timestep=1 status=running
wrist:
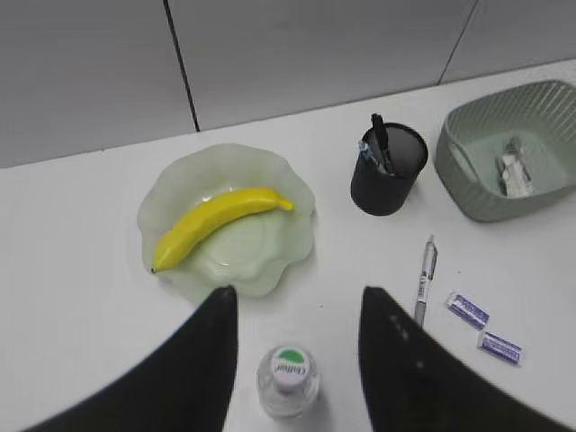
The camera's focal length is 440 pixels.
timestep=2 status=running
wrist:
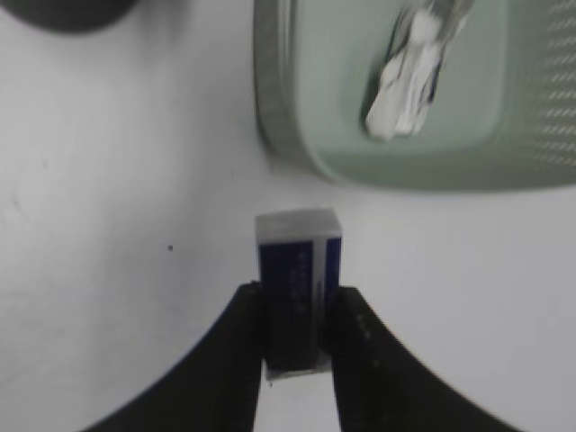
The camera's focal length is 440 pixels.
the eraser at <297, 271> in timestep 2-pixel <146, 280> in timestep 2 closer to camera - The eraser at <297, 271> in timestep 2.
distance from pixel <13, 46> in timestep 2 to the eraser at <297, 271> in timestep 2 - 0.186 m.
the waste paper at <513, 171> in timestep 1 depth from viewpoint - 0.594 m.
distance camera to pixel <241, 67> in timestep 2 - 0.244 m.
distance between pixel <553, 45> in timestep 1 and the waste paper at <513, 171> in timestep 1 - 0.261 m.
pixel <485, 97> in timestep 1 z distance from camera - 0.555 m.
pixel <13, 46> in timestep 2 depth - 0.206 m.
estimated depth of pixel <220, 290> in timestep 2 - 0.258 m.
